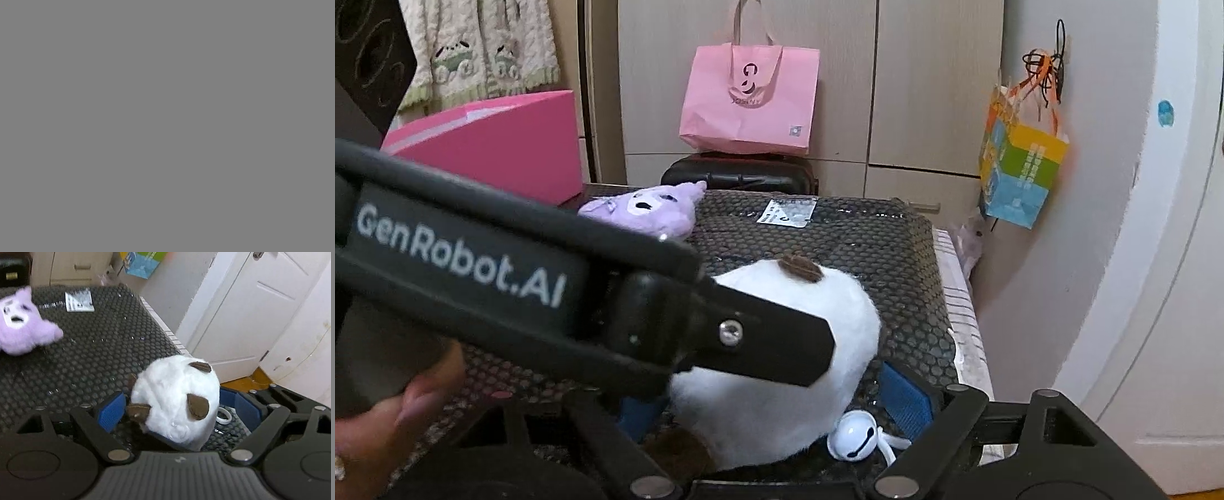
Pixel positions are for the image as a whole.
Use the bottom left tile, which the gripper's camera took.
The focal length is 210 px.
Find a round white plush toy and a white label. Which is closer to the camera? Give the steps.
Round white plush toy: pixel (176, 394), depth ≈ 14.1 cm
White label: pixel (79, 301), depth ≈ 26.8 cm
Depths: 14.1 < 26.8
Closer to the camera: round white plush toy
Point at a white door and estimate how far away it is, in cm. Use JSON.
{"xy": [259, 284], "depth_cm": 83.7}
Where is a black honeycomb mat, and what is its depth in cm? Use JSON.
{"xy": [78, 368], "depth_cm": 19.1}
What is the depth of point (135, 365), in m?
0.23
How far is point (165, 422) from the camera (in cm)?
13.5
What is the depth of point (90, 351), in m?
0.22
